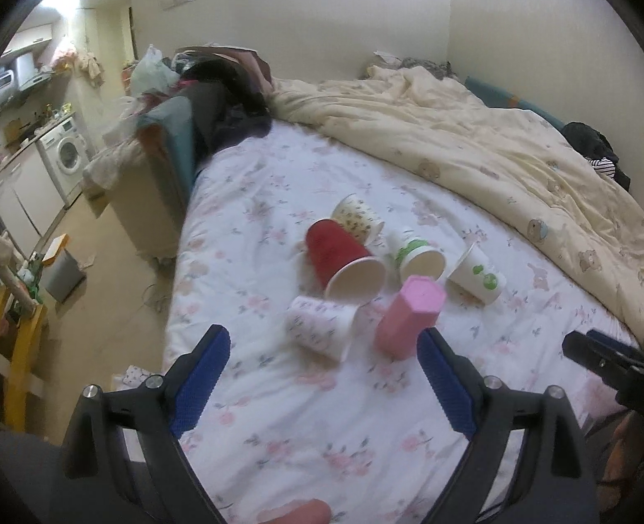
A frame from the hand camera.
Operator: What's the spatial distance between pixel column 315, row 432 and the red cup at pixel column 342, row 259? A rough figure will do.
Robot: 20 cm.
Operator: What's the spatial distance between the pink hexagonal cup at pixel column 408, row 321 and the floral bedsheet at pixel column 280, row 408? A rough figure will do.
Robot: 17 cm.
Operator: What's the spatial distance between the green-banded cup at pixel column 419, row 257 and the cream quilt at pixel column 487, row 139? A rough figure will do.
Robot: 67 cm.
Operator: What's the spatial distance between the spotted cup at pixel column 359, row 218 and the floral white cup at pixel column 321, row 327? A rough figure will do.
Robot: 21 cm.
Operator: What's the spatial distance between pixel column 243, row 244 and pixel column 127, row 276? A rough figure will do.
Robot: 98 cm.
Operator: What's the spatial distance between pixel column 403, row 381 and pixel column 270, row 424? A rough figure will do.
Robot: 16 cm.
